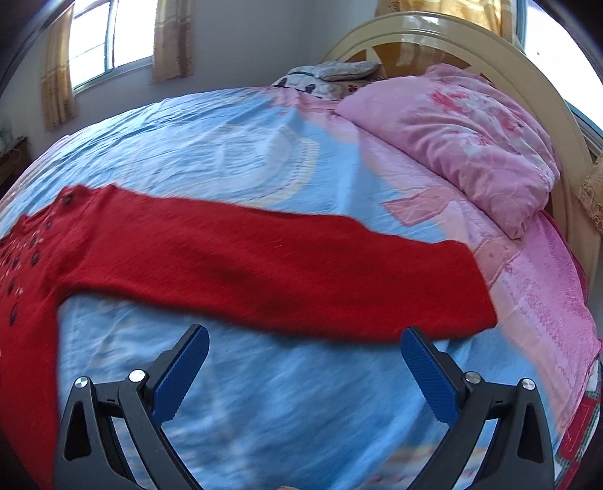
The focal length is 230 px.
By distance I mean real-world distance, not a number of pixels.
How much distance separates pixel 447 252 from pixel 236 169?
250mm

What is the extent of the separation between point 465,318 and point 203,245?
21.0 centimetres

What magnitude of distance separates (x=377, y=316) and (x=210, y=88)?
2009 millimetres

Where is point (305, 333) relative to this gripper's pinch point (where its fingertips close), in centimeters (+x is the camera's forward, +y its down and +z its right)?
(0.3, 0.7, 0.0)

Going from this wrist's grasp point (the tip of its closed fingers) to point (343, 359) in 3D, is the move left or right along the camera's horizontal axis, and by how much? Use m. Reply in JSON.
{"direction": "right", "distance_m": 0.022}

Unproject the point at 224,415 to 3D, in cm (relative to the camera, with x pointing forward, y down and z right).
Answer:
(9.6, 8.2, -4.2)

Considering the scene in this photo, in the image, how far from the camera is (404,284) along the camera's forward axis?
0.531 ft

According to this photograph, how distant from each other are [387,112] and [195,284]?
0.471 meters

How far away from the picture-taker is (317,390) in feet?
0.367

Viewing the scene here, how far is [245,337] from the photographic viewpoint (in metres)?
0.130

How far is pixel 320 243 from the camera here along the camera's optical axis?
6.98 inches

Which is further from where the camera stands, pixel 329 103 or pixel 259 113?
pixel 329 103

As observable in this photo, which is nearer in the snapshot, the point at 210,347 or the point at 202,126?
the point at 210,347

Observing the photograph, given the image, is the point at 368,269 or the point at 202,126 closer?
the point at 368,269

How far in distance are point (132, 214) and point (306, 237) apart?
0.179 m

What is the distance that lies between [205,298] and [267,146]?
0.255 metres

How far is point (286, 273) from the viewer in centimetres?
15.5

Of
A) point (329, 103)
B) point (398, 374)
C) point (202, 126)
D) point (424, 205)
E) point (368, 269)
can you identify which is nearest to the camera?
point (398, 374)

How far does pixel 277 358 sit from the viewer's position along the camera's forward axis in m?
0.123

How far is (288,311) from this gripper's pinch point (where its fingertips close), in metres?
0.014

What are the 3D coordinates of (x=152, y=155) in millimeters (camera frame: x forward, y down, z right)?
(287, -167, -246)

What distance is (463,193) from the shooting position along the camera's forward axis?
0.921ft

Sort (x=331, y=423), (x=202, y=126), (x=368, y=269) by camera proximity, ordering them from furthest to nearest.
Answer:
(x=202, y=126) → (x=368, y=269) → (x=331, y=423)

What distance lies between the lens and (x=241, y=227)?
0.182m

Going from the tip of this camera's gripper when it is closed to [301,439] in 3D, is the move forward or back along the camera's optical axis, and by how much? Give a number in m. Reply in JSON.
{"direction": "back", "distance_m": 0.036}

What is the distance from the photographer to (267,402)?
105 mm

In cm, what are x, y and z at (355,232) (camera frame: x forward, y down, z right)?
(19.1, -2.2, 4.3)
